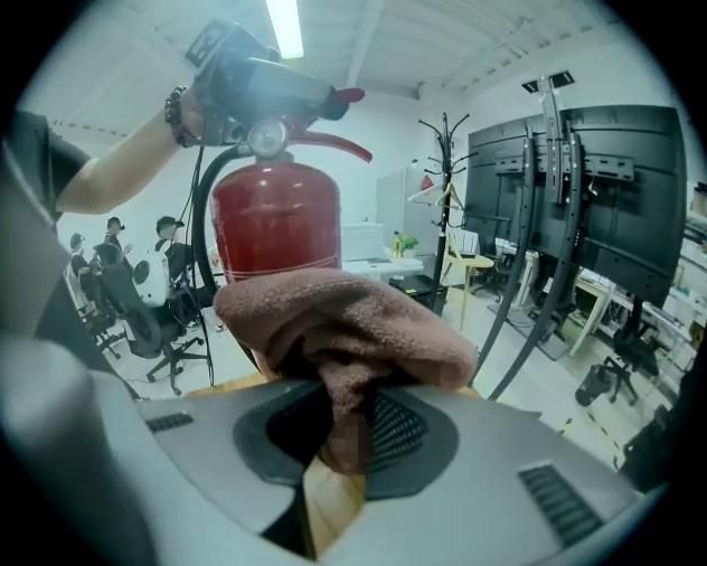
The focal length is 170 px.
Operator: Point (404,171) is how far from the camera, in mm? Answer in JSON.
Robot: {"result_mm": 1361}
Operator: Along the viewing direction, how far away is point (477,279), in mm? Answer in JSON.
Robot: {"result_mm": 2640}
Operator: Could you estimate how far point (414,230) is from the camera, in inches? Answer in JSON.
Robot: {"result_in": 64.0}
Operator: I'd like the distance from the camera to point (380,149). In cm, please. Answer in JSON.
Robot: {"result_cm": 175.5}
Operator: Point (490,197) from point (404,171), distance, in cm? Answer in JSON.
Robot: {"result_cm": 85.1}
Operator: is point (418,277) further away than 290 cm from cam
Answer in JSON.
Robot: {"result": false}
